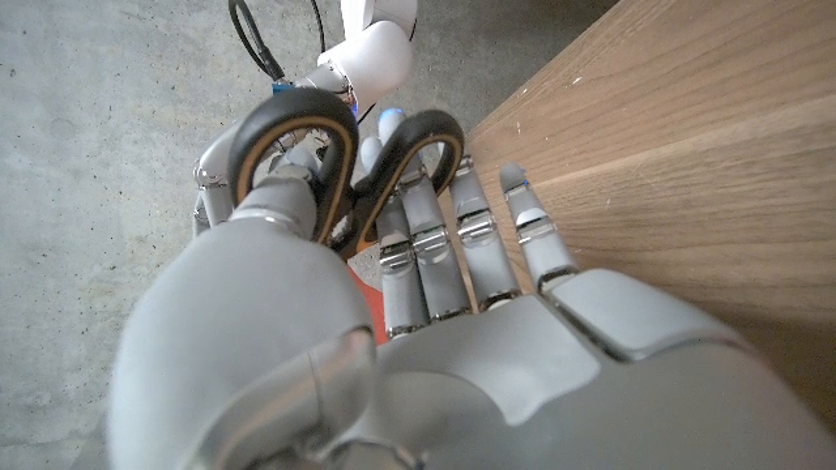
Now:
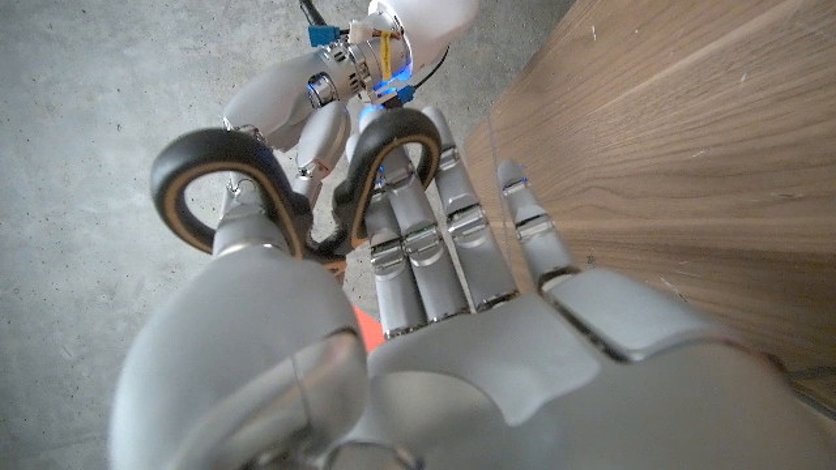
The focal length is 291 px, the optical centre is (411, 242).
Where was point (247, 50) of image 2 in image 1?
[202, 37]
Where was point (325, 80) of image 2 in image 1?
moved
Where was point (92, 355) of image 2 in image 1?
out of view
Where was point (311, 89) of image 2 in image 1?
moved
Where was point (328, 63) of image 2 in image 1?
moved
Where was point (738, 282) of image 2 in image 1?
hidden
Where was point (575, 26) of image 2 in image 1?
[506, 116]
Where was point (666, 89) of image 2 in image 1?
[561, 191]
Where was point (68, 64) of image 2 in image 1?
out of view
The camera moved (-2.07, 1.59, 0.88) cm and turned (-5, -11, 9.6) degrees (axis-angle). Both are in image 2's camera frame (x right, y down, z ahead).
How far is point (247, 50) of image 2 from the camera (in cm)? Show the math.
In image 1: (202, 37)
Lens distortion: small, but non-square pixels can throw off triangulation
Estimated depth: about 79.4 cm
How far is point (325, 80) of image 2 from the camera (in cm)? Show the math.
In image 1: it moved, so can't triangulate
Estimated depth: about 25.8 cm
